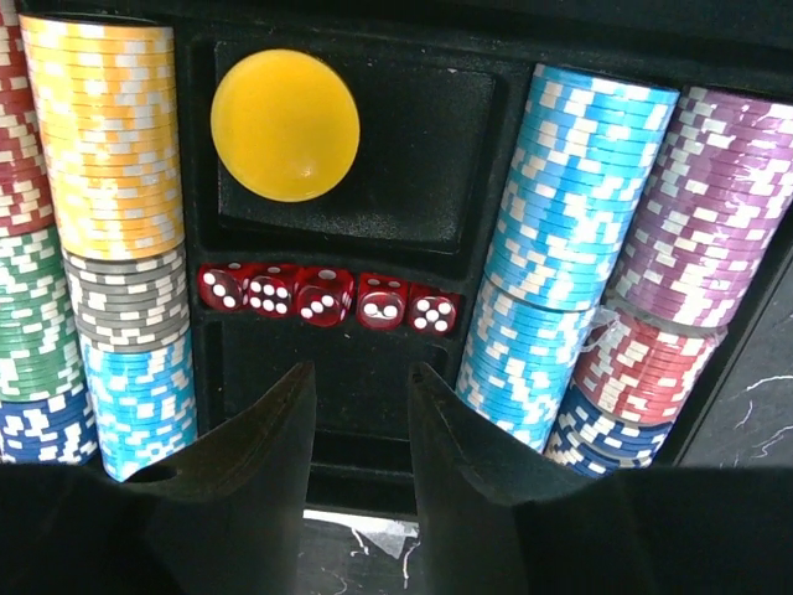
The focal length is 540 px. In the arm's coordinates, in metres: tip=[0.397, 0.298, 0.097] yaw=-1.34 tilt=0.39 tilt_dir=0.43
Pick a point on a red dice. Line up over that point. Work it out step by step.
Red dice: at (324, 284)
Going straight down, the gripper lands at: (353, 285)
Offset right in the image ≈ -0.010 m
Offset up in the image ≈ 0.001 m
Image right, in the arm's axes = (cos(yaw), sin(yaw)) = (cos(-1.34), sin(-1.34)) = (0.229, -0.973)
Image up, in the arm's axes = (-sin(yaw), cos(yaw)) = (0.973, 0.229)
Move = offset right * image right + offset up * image up = -0.010 * (0.229, -0.973) + 0.001 * (0.973, 0.229) = (-0.001, 0.010) m
Target = tip + move = (0.397, 0.298) + (-0.001, 0.010) = (0.396, 0.308) m
Length of the move = sqrt((-0.001)^2 + 0.010^2) = 0.010 m
Lined up already (within 0.02 m)? 0.010 < 0.02, so yes
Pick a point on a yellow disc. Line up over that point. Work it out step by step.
Yellow disc: at (283, 104)
Going straight down, the gripper lands at: (353, 285)
Offset right in the image ≈ -0.023 m
Offset up in the image ≈ 0.061 m
Image right, in the arm's axes = (cos(yaw), sin(yaw)) = (cos(-1.34), sin(-1.34)) = (0.229, -0.973)
Image up, in the arm's axes = (-sin(yaw), cos(yaw)) = (0.973, 0.229)
Move = offset right * image right + offset up * image up = -0.023 * (0.229, -0.973) + 0.061 * (0.973, 0.229) = (0.054, 0.036) m
Target = tip + move = (0.397, 0.298) + (0.054, 0.036) = (0.451, 0.334) m
Length of the move = sqrt(0.054^2 + 0.036^2) = 0.065 m
Lined up already (within 0.02 m)? 0.065 >= 0.02, so no
